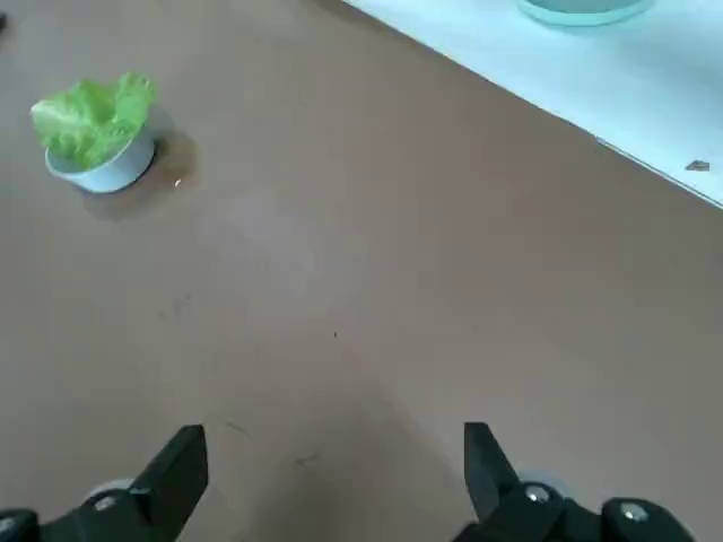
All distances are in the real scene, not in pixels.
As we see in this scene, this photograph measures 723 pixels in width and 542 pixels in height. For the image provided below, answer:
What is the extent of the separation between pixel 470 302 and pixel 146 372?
0.295 meters

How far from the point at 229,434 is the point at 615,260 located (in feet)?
1.123

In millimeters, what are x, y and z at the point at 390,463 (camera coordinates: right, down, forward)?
(20, 139, 318)

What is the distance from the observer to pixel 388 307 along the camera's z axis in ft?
1.230

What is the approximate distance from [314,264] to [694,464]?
0.318m

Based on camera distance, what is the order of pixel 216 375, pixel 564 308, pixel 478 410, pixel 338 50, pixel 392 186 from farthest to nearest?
pixel 338 50
pixel 392 186
pixel 216 375
pixel 564 308
pixel 478 410

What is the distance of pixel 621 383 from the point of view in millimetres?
310

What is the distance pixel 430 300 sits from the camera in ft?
1.212

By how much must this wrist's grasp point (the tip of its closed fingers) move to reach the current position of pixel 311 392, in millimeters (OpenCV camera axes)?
(-33, 43, 199)

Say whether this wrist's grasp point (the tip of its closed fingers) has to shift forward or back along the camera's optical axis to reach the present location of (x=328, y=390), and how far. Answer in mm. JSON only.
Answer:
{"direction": "forward", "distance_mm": 197}

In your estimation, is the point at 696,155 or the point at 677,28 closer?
the point at 696,155

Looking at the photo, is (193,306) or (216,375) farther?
(193,306)

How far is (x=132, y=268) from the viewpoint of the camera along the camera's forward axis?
0.456m

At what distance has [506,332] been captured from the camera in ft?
1.129

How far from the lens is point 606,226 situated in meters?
0.367

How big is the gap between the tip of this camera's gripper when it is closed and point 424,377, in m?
0.196

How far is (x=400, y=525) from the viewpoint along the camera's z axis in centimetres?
29.8

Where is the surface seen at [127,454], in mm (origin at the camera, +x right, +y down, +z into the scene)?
(-197, 152, 363)

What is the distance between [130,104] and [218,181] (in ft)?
0.413

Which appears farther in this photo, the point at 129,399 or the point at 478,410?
the point at 129,399

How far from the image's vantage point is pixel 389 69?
514 millimetres

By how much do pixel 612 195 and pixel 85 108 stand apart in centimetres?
56.0

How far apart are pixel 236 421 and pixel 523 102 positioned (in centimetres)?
41.2

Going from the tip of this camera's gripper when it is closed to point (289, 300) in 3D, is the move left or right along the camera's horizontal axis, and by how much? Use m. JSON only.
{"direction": "left", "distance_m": 0.058}

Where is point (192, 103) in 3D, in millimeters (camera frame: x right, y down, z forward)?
(-220, -219, 562)

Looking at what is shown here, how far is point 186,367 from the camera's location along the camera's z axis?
389mm

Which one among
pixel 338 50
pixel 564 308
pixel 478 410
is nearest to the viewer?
pixel 478 410
